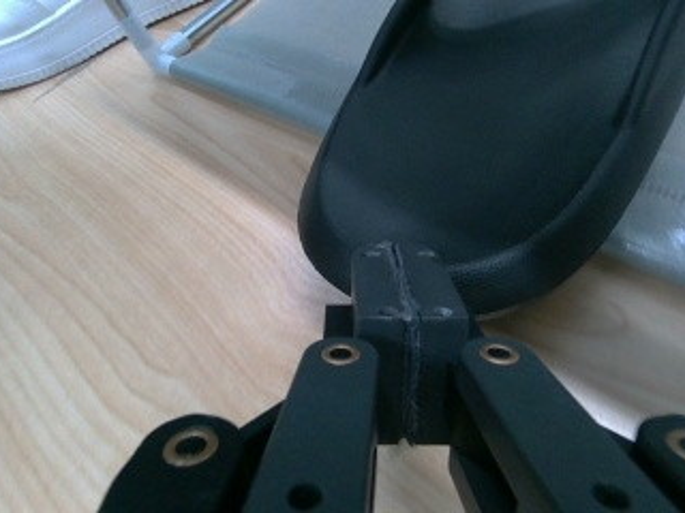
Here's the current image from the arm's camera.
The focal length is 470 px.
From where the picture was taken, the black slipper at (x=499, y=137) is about 0.122 meters away.
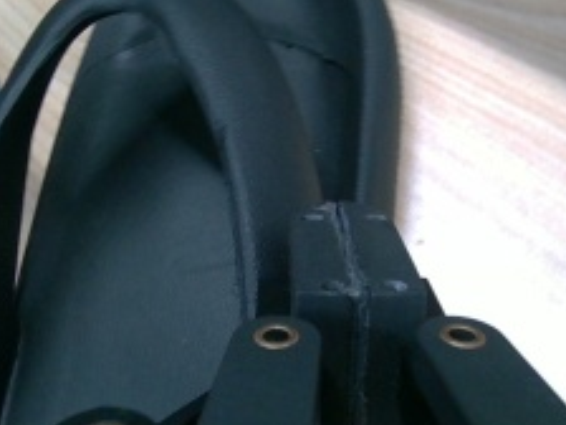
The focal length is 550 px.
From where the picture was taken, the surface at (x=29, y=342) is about 0.174 meters away.
